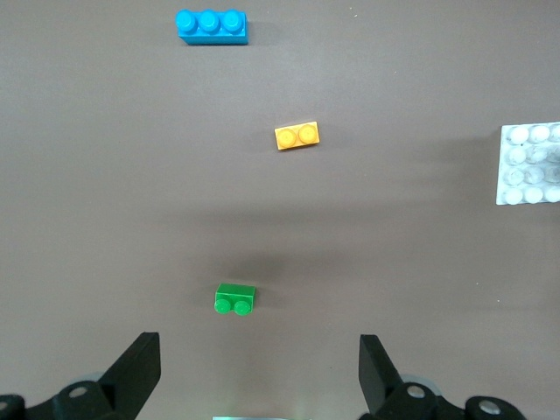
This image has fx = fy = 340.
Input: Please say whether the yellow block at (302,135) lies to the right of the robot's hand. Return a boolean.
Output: true
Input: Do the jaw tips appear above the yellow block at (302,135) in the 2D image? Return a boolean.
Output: false
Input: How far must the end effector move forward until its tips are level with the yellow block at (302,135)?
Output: approximately 35.5 centimeters
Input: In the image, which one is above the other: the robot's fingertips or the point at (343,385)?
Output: the robot's fingertips
